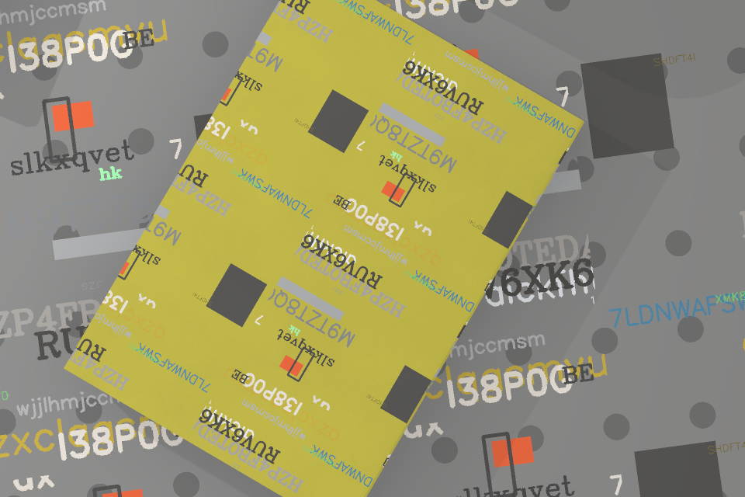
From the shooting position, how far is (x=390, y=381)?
0.933 m

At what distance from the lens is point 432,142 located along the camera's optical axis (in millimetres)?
936

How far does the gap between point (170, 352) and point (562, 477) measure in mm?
179

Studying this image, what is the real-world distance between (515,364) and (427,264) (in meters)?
0.062

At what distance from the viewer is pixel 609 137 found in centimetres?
95.7

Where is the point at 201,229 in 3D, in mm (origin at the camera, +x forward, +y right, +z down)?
(935, -73, -8)

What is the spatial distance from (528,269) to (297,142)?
11.6 cm

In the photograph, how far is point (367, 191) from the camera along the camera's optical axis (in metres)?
0.936

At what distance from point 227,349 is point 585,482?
166mm

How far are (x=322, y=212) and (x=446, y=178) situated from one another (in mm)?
55

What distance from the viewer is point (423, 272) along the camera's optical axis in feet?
3.066

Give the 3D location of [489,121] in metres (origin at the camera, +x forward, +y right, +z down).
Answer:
(0.937, 0.050, -0.054)

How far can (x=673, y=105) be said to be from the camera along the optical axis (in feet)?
3.142

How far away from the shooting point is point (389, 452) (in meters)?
0.932

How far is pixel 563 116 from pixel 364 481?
6.98 inches

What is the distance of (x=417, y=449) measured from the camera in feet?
3.125

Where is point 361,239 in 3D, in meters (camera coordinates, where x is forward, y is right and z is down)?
(0.935, -0.005, -0.004)

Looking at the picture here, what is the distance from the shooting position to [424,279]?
0.934 meters
